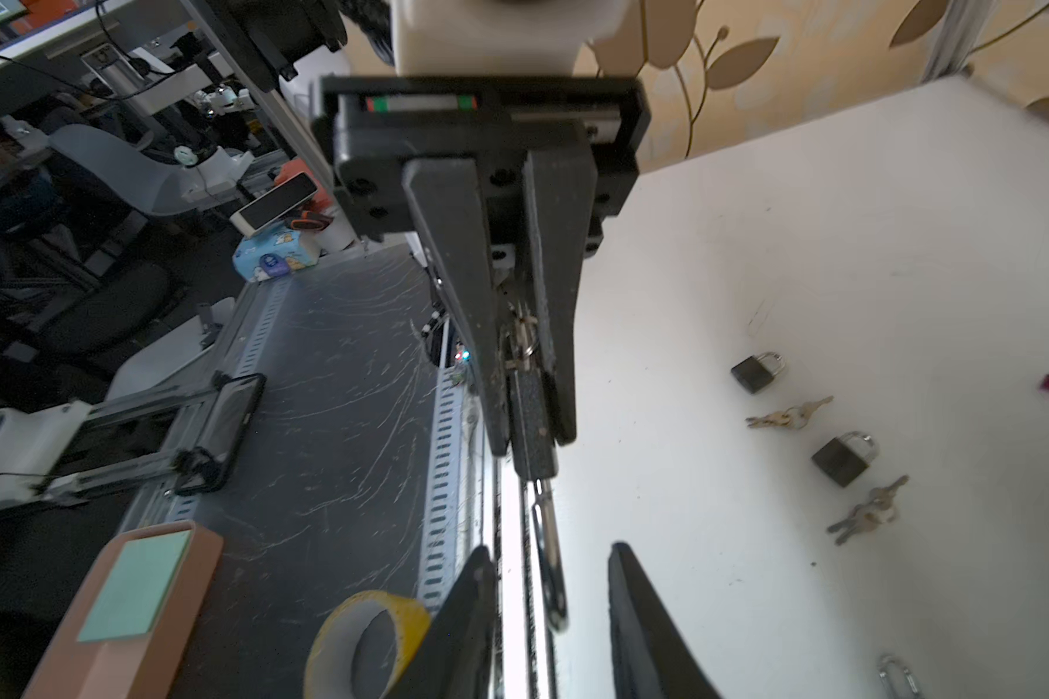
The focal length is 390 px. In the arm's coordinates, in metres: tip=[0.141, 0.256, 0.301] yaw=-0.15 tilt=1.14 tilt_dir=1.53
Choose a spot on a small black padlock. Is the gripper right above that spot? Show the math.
Small black padlock: pixel (759, 369)
Spot straight below the gripper: (636, 636)
Gap right in the image ≈ 0.157 m
Gap up in the image ≈ 0.211 m
Image right, in the arm's axes = (cos(yaw), sin(yaw)) = (cos(-0.15), sin(-0.15)) = (0.989, -0.149)
Image up, in the arm's axes = (-sin(yaw), cos(yaw)) = (0.149, 0.989)
Move = gap right × image right + gap up × image up = 0.157 × (0.989, -0.149) + 0.211 × (0.149, 0.989) = (0.187, 0.185) m
New position = tip + move = (0.141, 0.256) + (0.187, 0.185) = (0.328, 0.441) m
Length of the move = √(0.187² + 0.185²) = 0.263 m
Lined up (within 0.02 m)? 0.263 ≥ 0.02, so no
